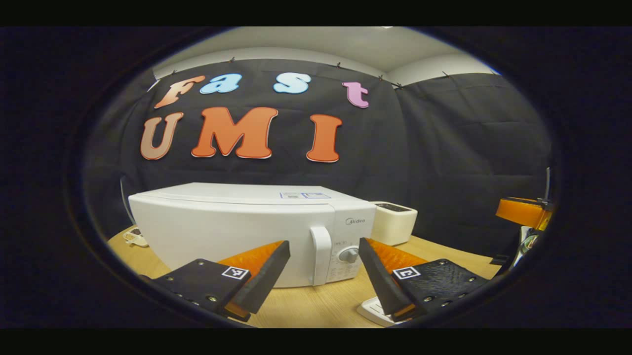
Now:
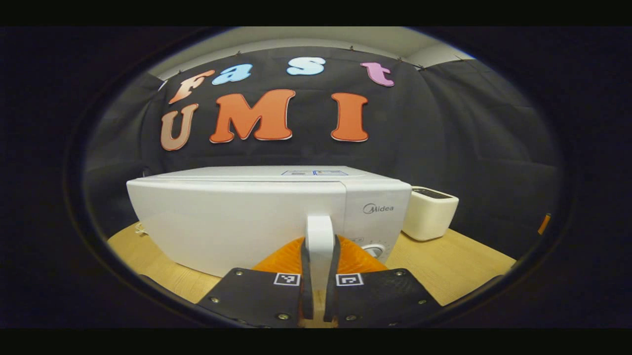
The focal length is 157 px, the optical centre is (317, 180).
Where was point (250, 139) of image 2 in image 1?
[231, 156]
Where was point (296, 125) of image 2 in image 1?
[276, 145]
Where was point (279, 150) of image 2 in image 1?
[258, 168]
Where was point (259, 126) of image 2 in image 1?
[241, 144]
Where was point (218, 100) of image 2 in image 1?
[203, 112]
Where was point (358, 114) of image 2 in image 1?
[332, 136]
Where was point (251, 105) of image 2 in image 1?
[235, 121]
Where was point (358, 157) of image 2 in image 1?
[329, 176]
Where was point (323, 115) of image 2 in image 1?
[301, 135]
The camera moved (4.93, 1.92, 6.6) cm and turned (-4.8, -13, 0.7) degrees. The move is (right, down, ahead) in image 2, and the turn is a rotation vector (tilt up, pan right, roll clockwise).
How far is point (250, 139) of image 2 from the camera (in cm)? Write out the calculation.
In image 1: (231, 156)
Lens distortion: too large to triangulate
Estimated depth ≈ 60.6 cm
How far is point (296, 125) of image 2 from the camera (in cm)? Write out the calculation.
In image 1: (276, 145)
Lens distortion: too large to triangulate
Estimated depth ≈ 58.6 cm
